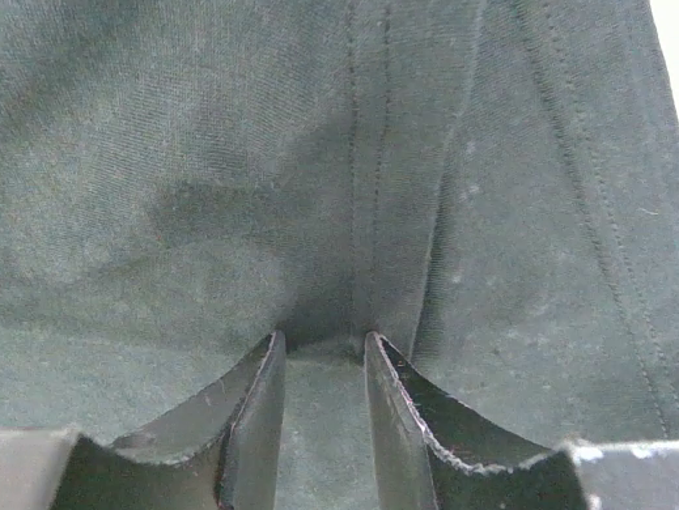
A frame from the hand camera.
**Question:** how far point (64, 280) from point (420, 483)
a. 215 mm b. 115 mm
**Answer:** b

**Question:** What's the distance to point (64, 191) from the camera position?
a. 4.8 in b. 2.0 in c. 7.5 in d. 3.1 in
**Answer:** a

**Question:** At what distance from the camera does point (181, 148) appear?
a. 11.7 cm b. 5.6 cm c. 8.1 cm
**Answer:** a

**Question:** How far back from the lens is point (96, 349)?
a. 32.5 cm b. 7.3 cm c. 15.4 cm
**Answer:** c

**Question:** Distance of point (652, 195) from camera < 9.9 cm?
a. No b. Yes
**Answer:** a

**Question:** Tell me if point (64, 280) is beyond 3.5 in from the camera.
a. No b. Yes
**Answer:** b

